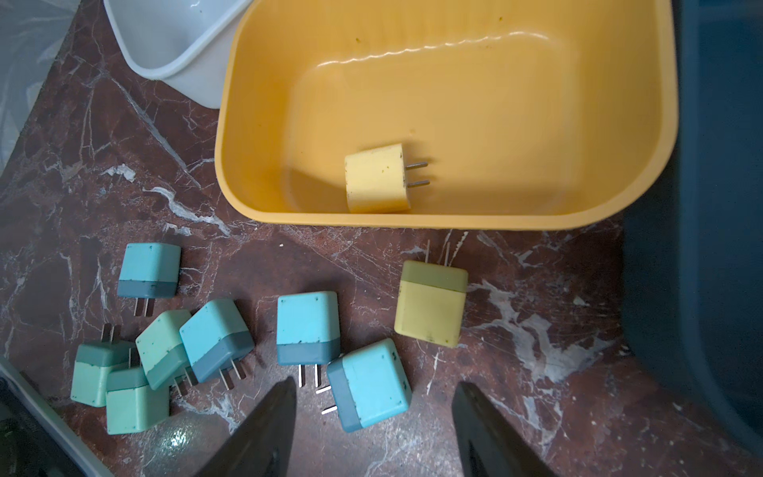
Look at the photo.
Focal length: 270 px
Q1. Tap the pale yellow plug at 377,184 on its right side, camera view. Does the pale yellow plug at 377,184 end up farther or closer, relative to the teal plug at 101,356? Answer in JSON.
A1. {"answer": "closer"}

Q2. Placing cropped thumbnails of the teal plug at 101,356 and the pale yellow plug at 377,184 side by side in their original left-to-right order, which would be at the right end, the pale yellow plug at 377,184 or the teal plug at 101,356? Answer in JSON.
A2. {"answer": "the pale yellow plug"}

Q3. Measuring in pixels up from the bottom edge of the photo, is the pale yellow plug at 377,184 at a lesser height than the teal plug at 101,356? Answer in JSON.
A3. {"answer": "no"}

